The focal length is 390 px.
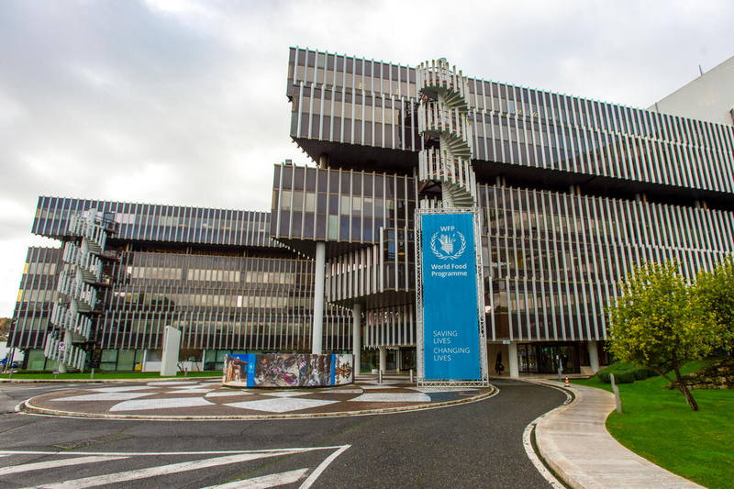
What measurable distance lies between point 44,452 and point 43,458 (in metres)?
0.64

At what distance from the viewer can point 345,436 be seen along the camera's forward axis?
9.83 m

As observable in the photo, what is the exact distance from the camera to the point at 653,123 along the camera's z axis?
51906mm

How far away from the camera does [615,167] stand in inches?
1811

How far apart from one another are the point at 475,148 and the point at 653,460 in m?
37.9

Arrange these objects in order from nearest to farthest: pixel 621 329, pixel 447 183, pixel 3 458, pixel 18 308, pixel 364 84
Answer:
pixel 3 458
pixel 621 329
pixel 447 183
pixel 364 84
pixel 18 308

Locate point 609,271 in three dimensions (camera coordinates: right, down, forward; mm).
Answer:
(26526, 2908, 43094)

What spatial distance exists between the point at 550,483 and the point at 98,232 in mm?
65608

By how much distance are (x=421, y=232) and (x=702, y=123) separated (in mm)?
52033

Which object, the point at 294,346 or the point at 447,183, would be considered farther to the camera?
the point at 294,346

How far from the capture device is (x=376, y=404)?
52.9 feet

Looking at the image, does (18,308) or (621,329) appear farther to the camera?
(18,308)

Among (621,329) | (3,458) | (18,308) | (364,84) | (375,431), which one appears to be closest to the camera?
(3,458)

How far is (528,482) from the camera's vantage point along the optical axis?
627 centimetres

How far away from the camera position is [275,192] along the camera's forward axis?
35094 mm

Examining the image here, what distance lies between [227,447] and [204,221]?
68.7 metres

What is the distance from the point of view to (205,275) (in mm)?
71562

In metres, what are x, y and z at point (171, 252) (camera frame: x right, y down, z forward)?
(-35.90, 1.51, 72.25)

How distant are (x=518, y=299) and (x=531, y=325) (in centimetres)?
272

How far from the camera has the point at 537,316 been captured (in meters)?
38.6

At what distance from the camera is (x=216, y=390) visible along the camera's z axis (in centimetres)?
2234

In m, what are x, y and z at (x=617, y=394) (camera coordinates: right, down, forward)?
(8.68, 5.19, 13.69)

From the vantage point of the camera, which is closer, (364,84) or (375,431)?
(375,431)
